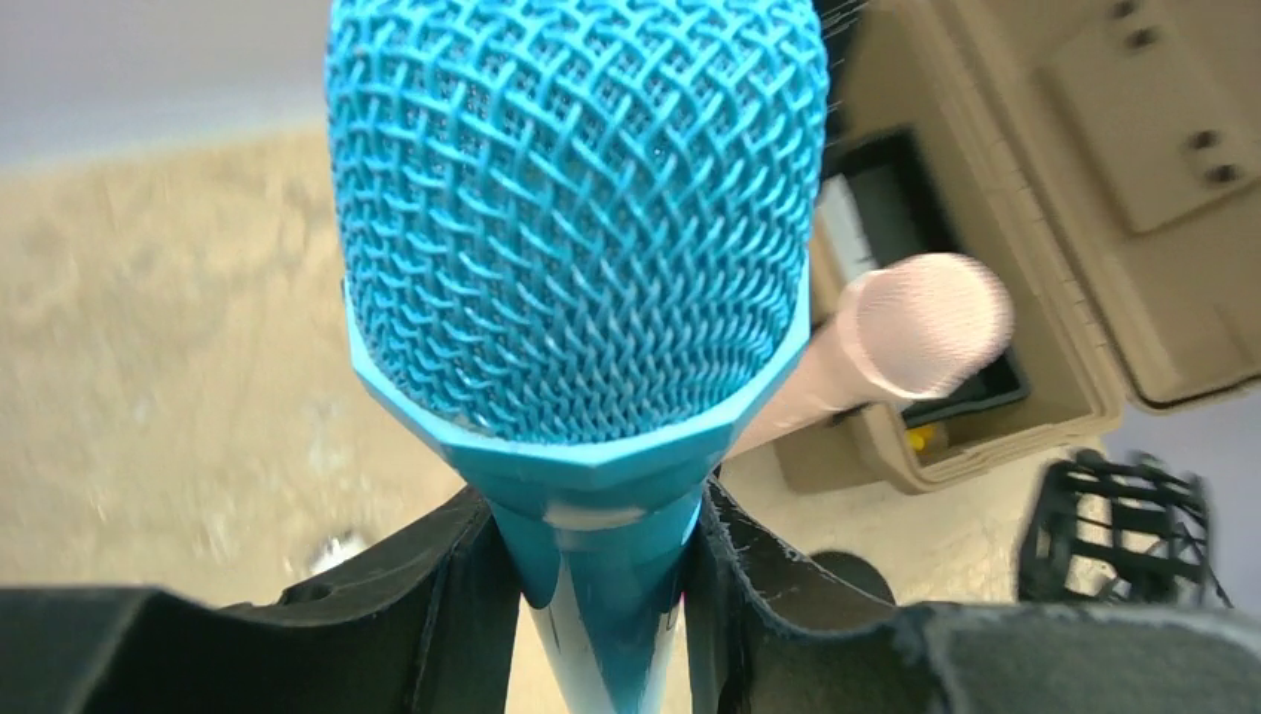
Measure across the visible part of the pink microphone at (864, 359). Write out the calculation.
Physical size ~ 4.1 cm
Edges: (845, 289), (875, 400)
Size in the image = sqrt((875 - 845)**2 + (400 - 289)**2) = 115 px
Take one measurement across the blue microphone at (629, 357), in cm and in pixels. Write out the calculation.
Physical size ~ 5.4 cm
Edges: (351, 357), (796, 357)
Size in the image = 796 - 351 = 445 px
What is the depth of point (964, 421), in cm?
59.3
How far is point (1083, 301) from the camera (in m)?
0.526
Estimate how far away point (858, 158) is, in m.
0.624
